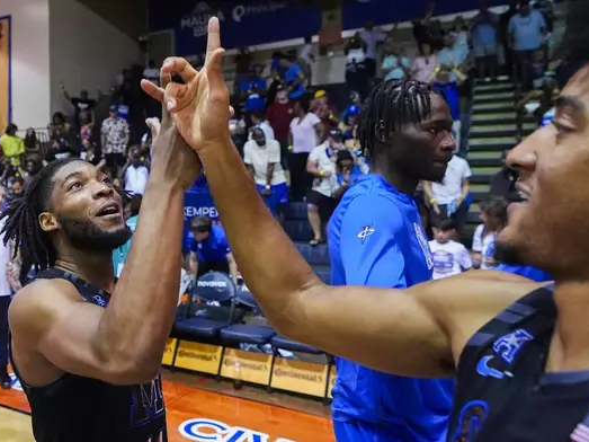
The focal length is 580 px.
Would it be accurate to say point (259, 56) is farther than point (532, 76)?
Yes

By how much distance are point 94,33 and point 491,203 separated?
12.7 meters

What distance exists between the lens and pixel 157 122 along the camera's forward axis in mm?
1594

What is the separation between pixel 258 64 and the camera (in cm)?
1190

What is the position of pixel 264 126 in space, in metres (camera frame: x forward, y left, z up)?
(8.63, 0.45, 1.40)

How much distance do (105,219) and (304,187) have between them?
7.17 metres

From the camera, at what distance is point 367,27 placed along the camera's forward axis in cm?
1020

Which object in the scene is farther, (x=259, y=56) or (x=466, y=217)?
(x=259, y=56)

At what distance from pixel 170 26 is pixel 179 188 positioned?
14.8 metres

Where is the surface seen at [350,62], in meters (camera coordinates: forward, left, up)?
(9.85, -0.96, 2.69)

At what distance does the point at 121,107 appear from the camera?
12610mm

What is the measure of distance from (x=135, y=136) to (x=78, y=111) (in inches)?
52.8

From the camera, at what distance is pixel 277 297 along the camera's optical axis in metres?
1.24

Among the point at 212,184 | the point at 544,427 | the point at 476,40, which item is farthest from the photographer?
the point at 476,40

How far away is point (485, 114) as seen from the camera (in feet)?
29.7

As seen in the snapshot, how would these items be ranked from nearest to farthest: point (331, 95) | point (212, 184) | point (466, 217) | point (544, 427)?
1. point (544, 427)
2. point (212, 184)
3. point (466, 217)
4. point (331, 95)

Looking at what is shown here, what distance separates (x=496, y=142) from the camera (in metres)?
8.68

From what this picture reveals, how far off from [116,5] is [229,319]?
1202 centimetres

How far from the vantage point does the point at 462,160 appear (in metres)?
6.72

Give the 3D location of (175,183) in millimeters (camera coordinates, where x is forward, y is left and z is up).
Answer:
(1420, 290, 92)

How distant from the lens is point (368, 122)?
219 centimetres

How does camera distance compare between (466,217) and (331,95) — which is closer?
(466,217)

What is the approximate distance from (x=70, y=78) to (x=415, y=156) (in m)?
13.3
